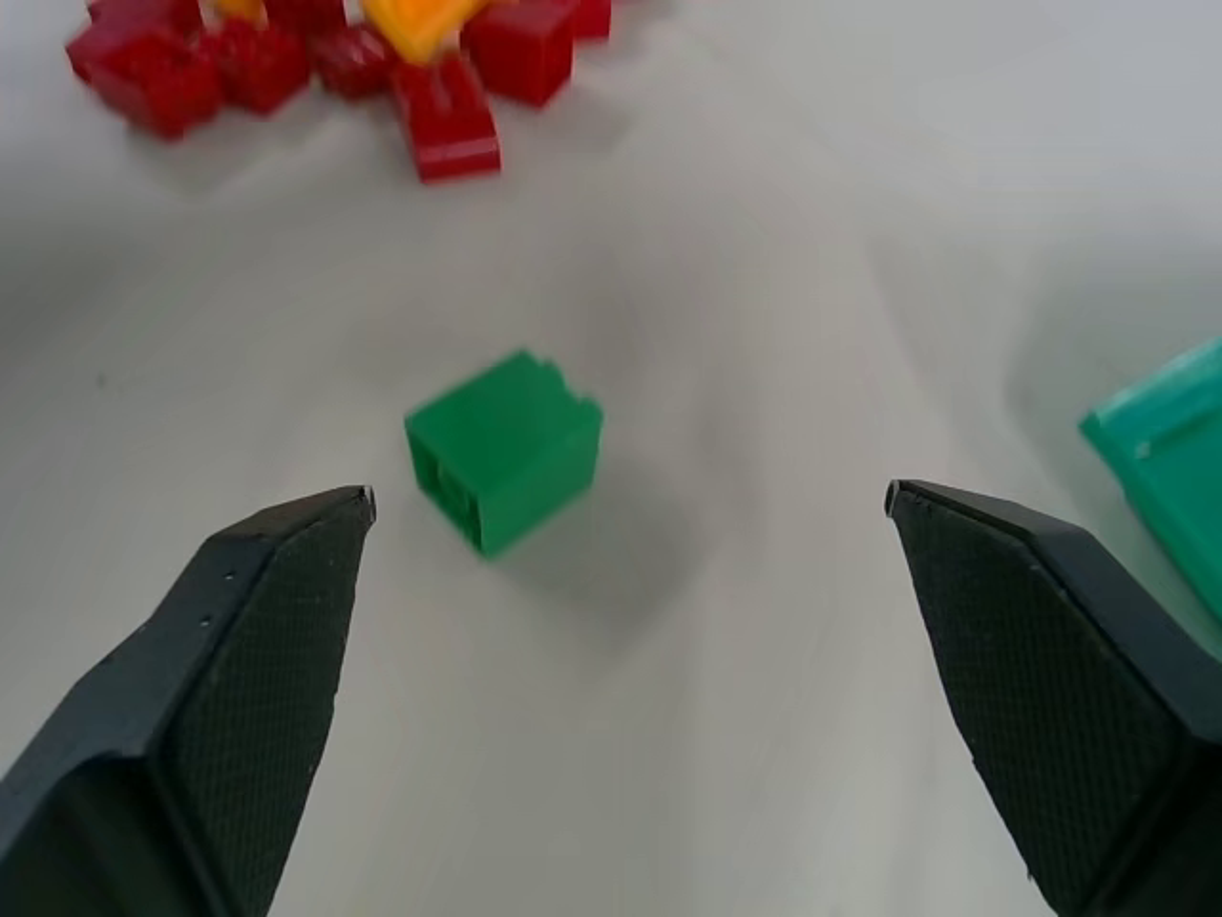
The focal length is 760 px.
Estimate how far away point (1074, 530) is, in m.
0.079
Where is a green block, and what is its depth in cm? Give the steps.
Pixel: (506, 444)
Opposite edges: (431, 500), (573, 396)
Size in the image = √((573 − 431)² + (500 − 396)²) = 176 px
Physical size ≈ 4.3 cm
Depth = focal length × physical size ÷ size in the image = 760 × 4.3 ÷ 176 = 18.6 cm
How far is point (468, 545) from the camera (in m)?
0.188
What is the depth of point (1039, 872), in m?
0.072
